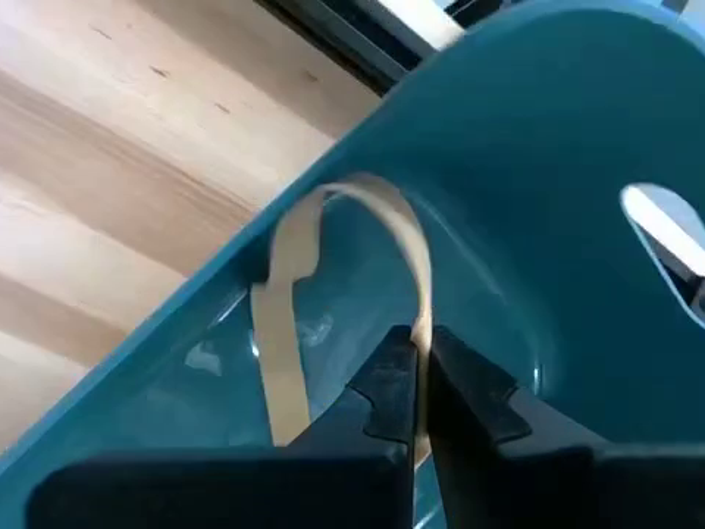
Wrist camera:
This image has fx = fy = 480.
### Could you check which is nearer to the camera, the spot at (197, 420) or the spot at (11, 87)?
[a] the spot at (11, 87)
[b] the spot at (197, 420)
[a] the spot at (11, 87)

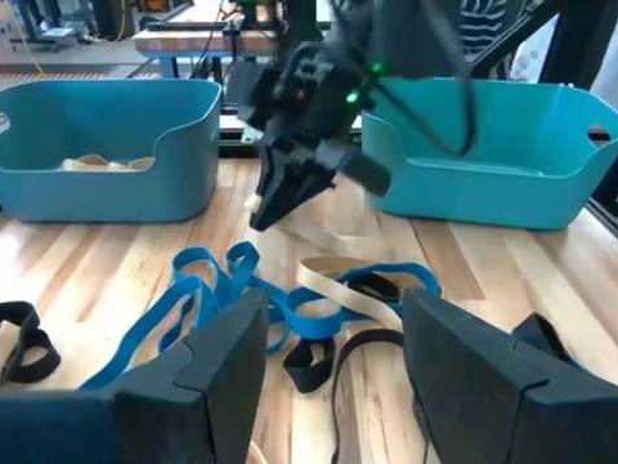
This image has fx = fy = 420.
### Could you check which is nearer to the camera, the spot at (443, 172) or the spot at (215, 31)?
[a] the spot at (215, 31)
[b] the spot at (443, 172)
[b] the spot at (443, 172)

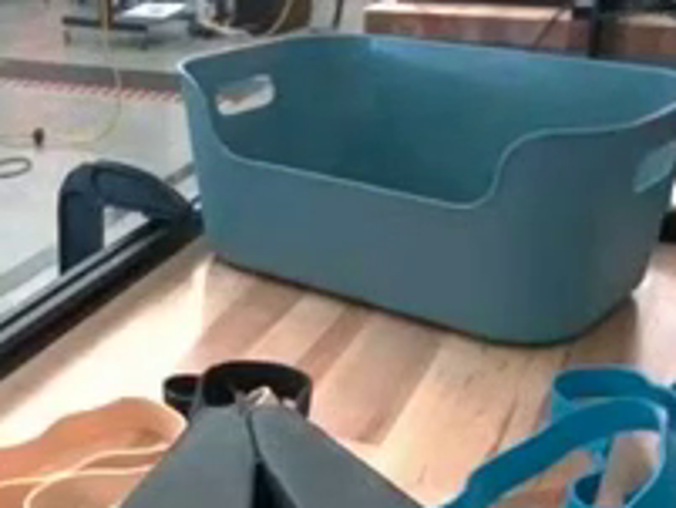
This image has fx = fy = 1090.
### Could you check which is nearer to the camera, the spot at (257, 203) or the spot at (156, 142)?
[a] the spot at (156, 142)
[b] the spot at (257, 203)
[b] the spot at (257, 203)

